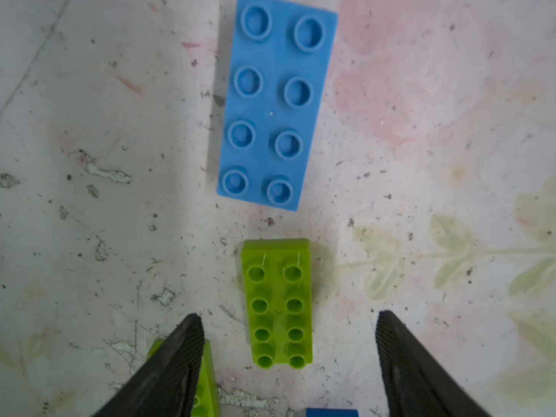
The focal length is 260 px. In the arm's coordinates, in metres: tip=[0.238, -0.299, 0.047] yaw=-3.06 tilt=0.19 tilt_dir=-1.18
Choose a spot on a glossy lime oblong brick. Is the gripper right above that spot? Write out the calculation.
Glossy lime oblong brick: pixel (277, 304)
Where the gripper would land: (293, 287)
Gap right in the image ≈ -0.007 m
Gap up in the image ≈ -0.010 m
Image right, in the arm's axes = (cos(yaw), sin(yaw)) = (cos(-3.06), sin(-3.06)) = (-0.997, -0.082)
Image up, in the arm's axes = (-sin(yaw), cos(yaw)) = (0.082, -0.997)
Move = gap right * image right + gap up * image up = -0.007 * (-0.997, -0.082) + (-0.010) * (0.082, -0.997) = (0.006, 0.011) m
Goal = tip + move = (0.238, -0.299) + (0.006, 0.011) = (0.244, -0.288) m
Length of the move = sqrt(0.006^2 + 0.011^2) = 0.013 m
Lined up (within 0.02 m)? 0.013 < 0.02, so yes
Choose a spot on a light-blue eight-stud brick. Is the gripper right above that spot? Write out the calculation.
Light-blue eight-stud brick: pixel (275, 98)
Where the gripper would land: (293, 287)
Gap right in the image ≈ -0.005 m
Gap up in the image ≈ 0.077 m
Image right, in the arm's axes = (cos(yaw), sin(yaw)) = (cos(-3.06), sin(-3.06)) = (-0.997, -0.082)
Image up, in the arm's axes = (-sin(yaw), cos(yaw)) = (0.082, -0.997)
Move = gap right * image right + gap up * image up = -0.005 * (-0.997, -0.082) + 0.077 * (0.082, -0.997) = (0.011, -0.076) m
Goal = tip + move = (0.238, -0.299) + (0.011, -0.076) = (0.249, -0.375) m
Length of the move = sqrt(0.011^2 + (-0.076)^2) = 0.077 m
Lined up (within 0.02 m)? 0.077 >= 0.02, so no
